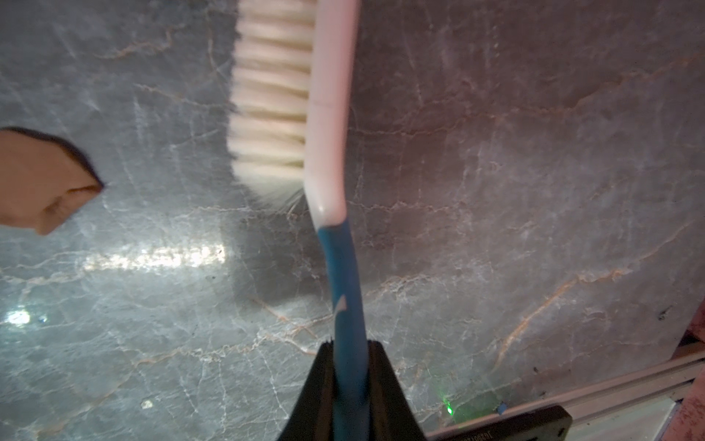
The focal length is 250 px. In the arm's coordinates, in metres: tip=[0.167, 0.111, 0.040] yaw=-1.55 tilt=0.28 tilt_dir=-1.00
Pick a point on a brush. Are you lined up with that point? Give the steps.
Brush: at (295, 46)
Spot straight below the gripper: (342, 301)
Gap right in the picture ≈ -0.018 m
Gap up in the picture ≈ 0.104 m
Picture right, in the arm's axes = (cos(yaw), sin(yaw)) = (cos(-1.55), sin(-1.55)) = (0.021, -1.000)
Picture up, in the arm's axes = (-sin(yaw), cos(yaw)) = (1.000, 0.021)
Move = gap right × picture right + gap up × picture up = -0.018 × (0.021, -1.000) + 0.104 × (1.000, 0.021) = (0.104, 0.020) m
Target = tip + move = (0.167, 0.111) + (0.104, 0.020) = (0.271, 0.131) m
Length of the move = √(0.104² + 0.020²) = 0.106 m
Lined up (within 0.02 m)? 0.106 ≥ 0.02, so no
